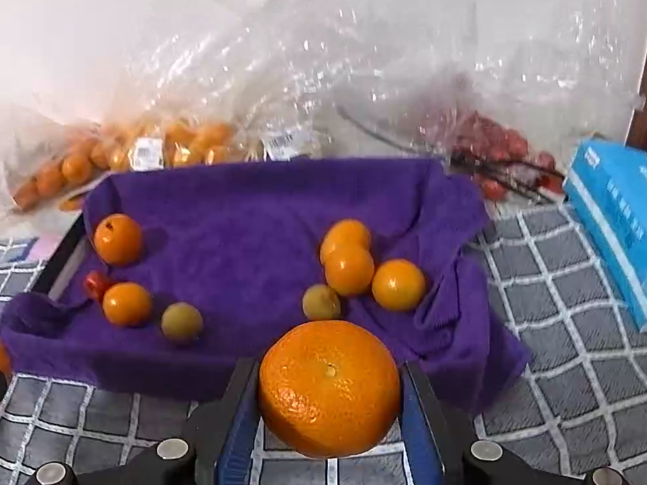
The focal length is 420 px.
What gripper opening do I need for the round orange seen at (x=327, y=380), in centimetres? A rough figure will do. 4 centimetres
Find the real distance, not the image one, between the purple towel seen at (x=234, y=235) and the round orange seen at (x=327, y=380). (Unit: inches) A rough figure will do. 10 inches
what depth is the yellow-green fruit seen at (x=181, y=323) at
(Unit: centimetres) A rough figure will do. 25 centimetres
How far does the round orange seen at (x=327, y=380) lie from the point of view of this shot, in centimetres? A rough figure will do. 10 centimetres
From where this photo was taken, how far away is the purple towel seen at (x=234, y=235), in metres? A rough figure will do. 0.34 metres
